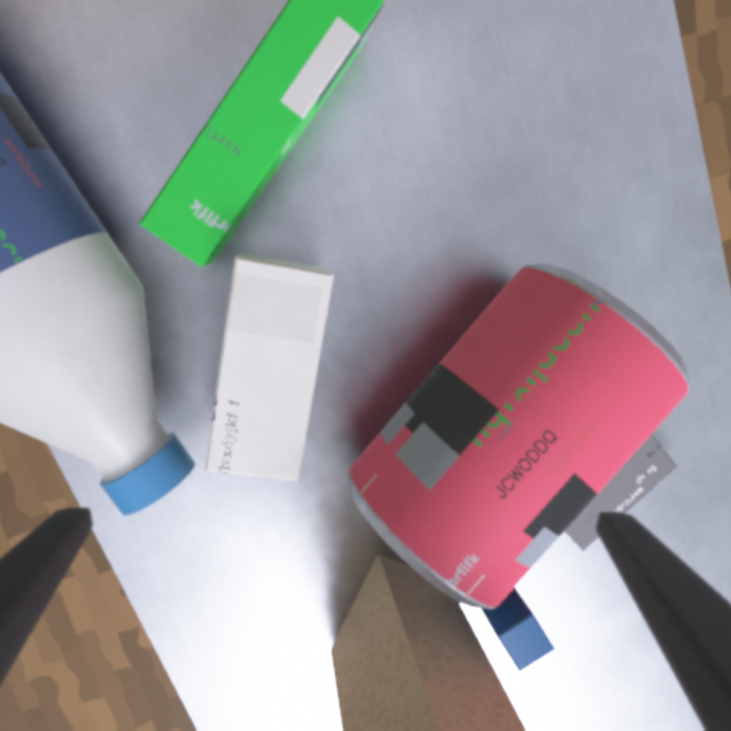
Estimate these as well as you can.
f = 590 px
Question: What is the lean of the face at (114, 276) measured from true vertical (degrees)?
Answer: 19°.

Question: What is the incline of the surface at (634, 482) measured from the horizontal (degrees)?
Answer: 0°.

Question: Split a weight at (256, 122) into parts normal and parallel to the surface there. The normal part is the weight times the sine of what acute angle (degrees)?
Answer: 90°.

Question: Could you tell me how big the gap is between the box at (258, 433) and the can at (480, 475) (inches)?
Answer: 0.8 inches.

